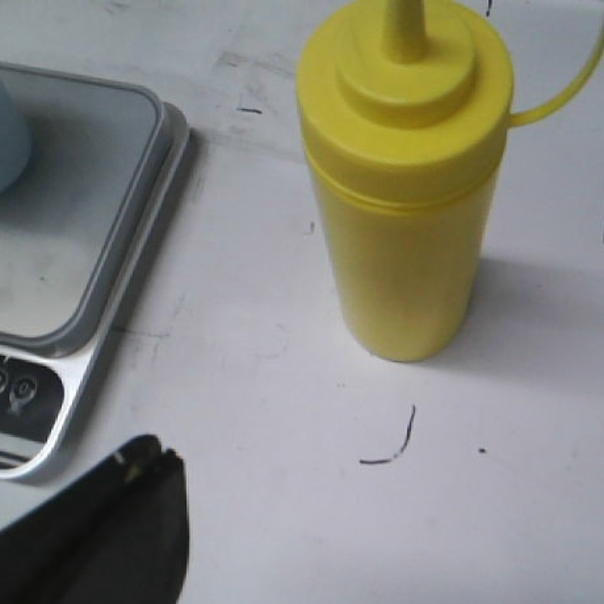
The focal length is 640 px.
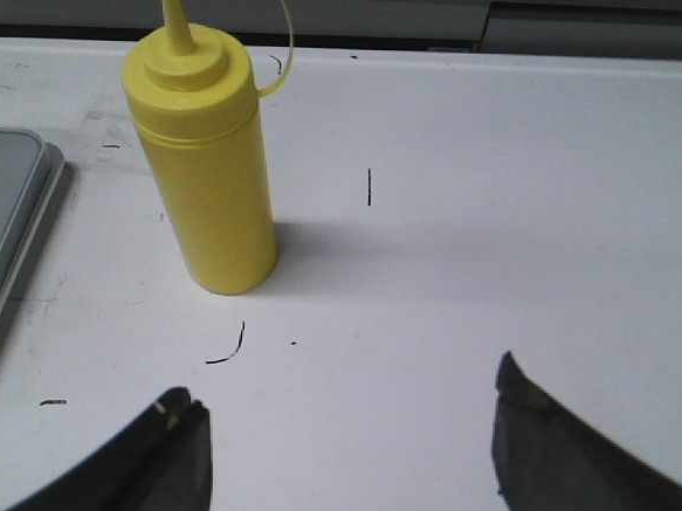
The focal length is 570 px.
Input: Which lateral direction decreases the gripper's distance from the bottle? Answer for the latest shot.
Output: left
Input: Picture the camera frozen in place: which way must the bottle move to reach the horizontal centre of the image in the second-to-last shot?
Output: left
